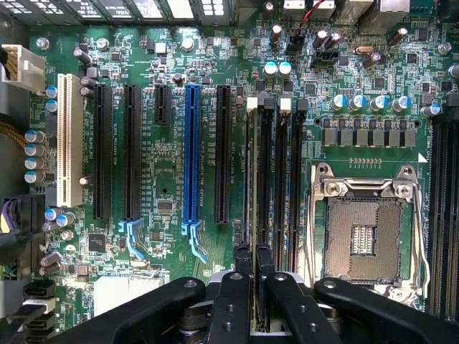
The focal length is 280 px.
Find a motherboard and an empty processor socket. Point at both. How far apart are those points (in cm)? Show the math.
Motherboard: pixel (165, 178), depth ≈ 19.4 cm
Empty processor socket: pixel (361, 233), depth ≈ 18.9 cm
Gap in the image plane ≈ 13.8 cm
Depth gap = 19.4 - 18.9 = 0.5 cm
Straight-line distance = √(gap in the image plane² + depth gap²) = √(13.8² + 0.5²) = 13.8 cm
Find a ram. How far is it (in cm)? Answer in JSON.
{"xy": [252, 178], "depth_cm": 19.0}
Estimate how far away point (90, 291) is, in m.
0.198
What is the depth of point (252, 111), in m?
0.177
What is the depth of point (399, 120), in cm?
18.8
